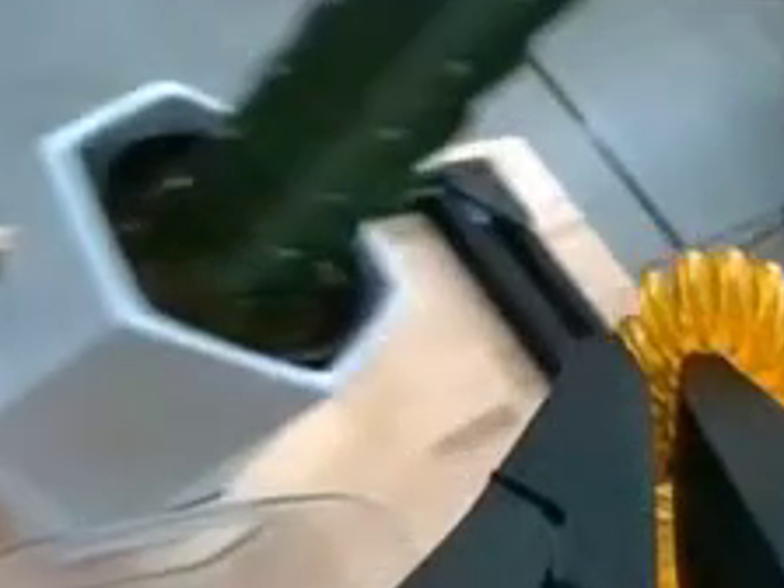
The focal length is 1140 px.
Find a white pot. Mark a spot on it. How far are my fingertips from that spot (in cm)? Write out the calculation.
Where the fingertips would meet: at (671, 398), depth ≈ 11.0 cm
White pot: at (103, 414), depth ≈ 38.1 cm
Ahead = object depth − fingertip depth = 38.1 − 11.0 = 27.1 cm
Right of the fingertips ≈ -16.6 cm
Down from the fingertips ≈ 5.3 cm
Total distance = √(ahead² + right² + down²) = √(27.1² + (-16.6)² + 5.3²) = 32.2 cm
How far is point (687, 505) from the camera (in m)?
0.088
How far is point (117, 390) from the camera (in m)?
0.372
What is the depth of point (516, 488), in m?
0.075
